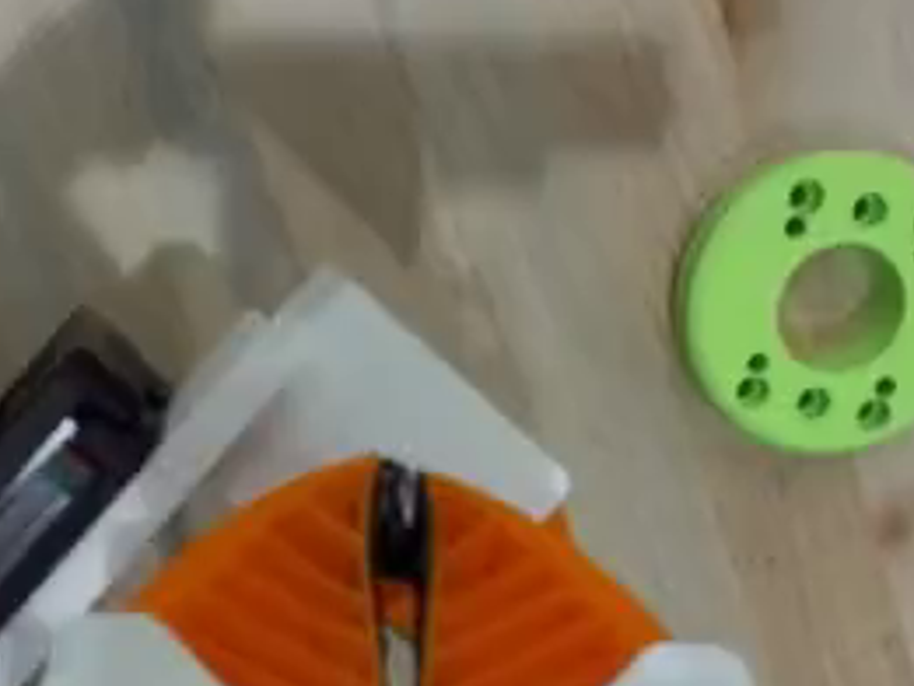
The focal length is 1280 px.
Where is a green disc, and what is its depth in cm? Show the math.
Position in the image: (821, 383)
Edges: (829, 152), (829, 453)
Apparent size = 453 − 152 = 301 px
Physical size ≈ 8.7 cm
Depth = focal length × physical size ÷ apparent size = 1280 × 8.7 ÷ 301 = 37.0 cm
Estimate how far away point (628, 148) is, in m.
0.37
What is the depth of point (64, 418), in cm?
18.4
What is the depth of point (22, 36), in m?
0.35
